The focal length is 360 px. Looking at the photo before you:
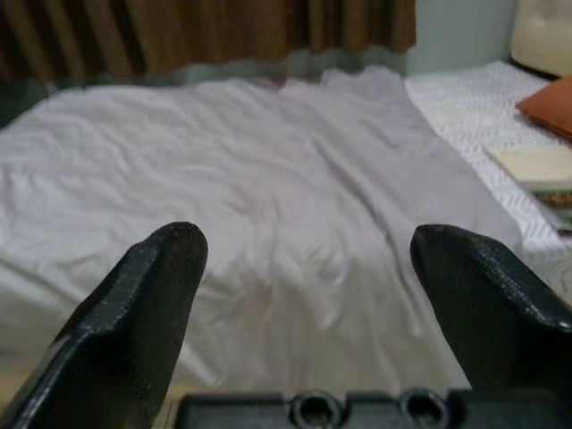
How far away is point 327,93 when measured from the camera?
109.6cm

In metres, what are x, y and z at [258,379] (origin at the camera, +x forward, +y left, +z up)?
(0.547, 0.041, -0.255)

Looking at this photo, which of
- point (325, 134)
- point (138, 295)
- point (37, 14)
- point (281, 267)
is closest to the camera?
point (138, 295)

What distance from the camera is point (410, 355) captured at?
528mm

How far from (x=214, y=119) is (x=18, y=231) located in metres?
0.549

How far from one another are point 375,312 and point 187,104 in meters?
0.868

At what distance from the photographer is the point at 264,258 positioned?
1.706 feet

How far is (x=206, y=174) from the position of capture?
75.1cm

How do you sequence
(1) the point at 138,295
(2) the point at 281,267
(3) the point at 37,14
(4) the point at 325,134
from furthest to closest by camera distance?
(3) the point at 37,14 → (4) the point at 325,134 → (2) the point at 281,267 → (1) the point at 138,295

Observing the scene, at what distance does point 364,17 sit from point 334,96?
271mm

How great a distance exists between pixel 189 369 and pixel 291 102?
78.6 cm

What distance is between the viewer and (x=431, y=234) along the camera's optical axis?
0.312 feet

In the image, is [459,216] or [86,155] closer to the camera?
[459,216]

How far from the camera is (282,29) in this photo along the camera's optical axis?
1083mm

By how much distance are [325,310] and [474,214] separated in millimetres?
292

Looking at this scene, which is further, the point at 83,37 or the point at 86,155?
the point at 83,37

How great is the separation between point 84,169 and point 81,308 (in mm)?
856

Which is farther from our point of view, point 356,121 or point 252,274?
point 356,121

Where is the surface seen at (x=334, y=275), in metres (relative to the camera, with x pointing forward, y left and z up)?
(0.501, -0.067, -0.090)

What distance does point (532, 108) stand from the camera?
81.6 centimetres

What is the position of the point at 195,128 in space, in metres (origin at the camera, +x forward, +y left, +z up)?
(0.968, 0.242, 0.220)

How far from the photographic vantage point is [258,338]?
0.533 metres

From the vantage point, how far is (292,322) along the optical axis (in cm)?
51.8
